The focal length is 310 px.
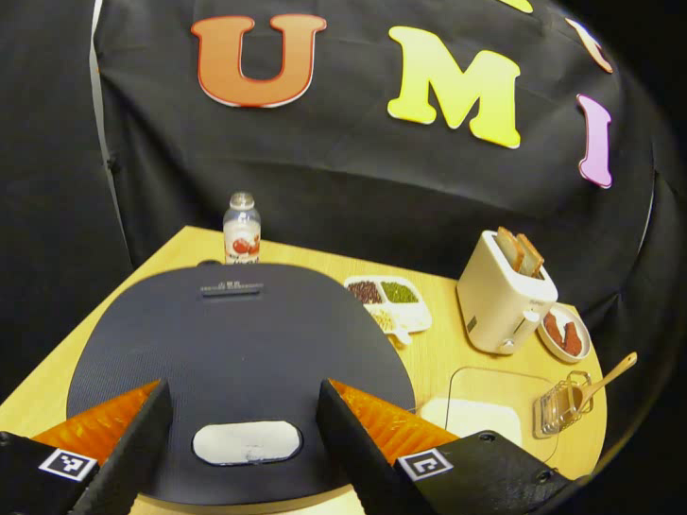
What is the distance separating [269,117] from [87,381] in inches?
24.99

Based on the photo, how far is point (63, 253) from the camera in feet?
1.752

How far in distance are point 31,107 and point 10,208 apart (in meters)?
0.285

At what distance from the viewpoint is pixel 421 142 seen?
600 millimetres

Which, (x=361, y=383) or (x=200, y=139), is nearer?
(x=361, y=383)

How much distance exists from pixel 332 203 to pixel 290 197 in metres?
0.095

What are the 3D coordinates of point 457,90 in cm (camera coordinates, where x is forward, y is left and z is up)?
(53.3, -28.3, 40.0)

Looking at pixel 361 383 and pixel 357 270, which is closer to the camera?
pixel 361 383

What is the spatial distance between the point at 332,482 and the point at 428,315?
0.408 metres

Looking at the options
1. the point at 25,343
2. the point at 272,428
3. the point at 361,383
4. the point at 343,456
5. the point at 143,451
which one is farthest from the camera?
the point at 25,343

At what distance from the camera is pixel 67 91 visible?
0.387 m

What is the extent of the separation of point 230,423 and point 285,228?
1.995ft

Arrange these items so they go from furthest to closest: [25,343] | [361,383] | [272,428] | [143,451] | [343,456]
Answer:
[25,343] > [361,383] > [272,428] > [343,456] > [143,451]

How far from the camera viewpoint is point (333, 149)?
2.003ft

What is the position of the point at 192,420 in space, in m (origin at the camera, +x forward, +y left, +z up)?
(0.120, 0.071, -0.097)

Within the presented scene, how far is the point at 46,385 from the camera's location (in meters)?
0.231

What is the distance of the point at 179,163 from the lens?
0.621 meters

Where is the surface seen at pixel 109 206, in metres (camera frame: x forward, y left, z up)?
(0.646, 0.640, 0.175)

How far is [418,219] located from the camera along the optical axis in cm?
68.6

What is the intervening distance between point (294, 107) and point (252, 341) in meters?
0.579

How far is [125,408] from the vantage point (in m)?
0.090

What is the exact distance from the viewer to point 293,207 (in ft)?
2.210
